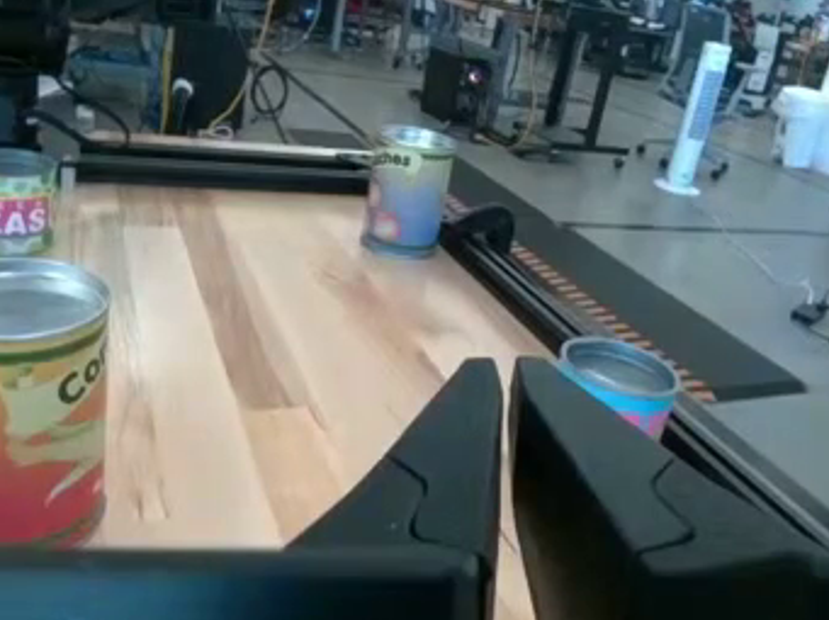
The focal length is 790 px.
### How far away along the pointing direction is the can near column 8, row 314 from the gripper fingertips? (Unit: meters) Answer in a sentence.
Along where the gripper points, the separation between its tips and the can near column 8, row 314 is 0.152 metres.

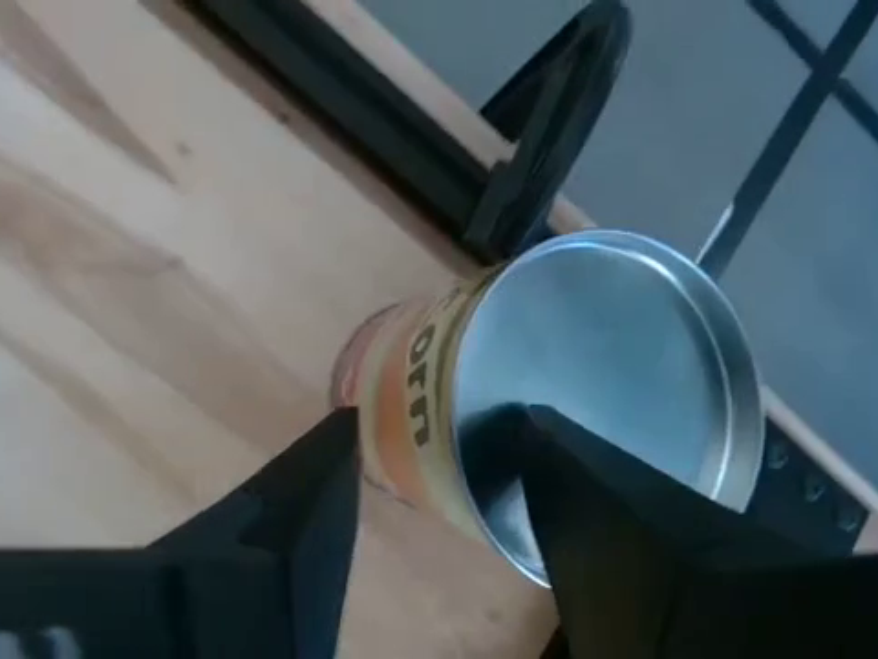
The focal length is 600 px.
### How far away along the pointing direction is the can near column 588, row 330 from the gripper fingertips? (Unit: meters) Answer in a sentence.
Along where the gripper points, the separation between its tips and the can near column 588, row 330 is 0.010 metres.

